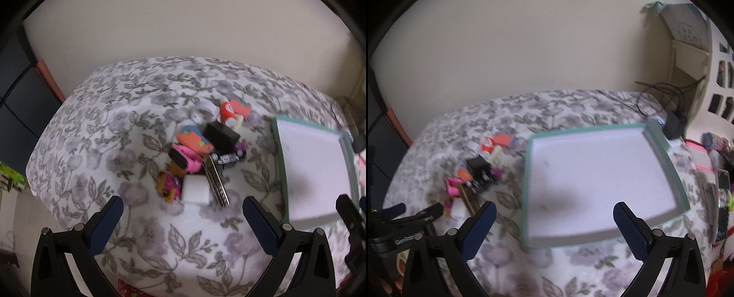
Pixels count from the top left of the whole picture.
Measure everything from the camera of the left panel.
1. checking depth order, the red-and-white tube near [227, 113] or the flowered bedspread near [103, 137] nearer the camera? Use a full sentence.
Of the red-and-white tube near [227, 113] and the flowered bedspread near [103, 137], the shallower in depth is the red-and-white tube.
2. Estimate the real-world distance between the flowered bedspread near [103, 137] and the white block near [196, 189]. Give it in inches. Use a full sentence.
distance from the flowered bedspread near [103, 137] to the white block near [196, 189] is roughly 10 in
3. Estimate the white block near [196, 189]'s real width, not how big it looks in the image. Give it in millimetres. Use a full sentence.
A grasp on the white block near [196, 189] requires a jaw opening of about 42 mm.
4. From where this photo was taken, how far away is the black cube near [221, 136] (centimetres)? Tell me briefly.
The black cube near [221, 136] sits 21 cm from the camera.
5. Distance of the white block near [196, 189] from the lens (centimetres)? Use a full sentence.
In camera coordinates, the white block near [196, 189] has a depth of 20 cm.
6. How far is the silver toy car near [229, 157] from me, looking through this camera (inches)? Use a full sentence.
The estimated depth of the silver toy car near [229, 157] from the camera is 9 in.
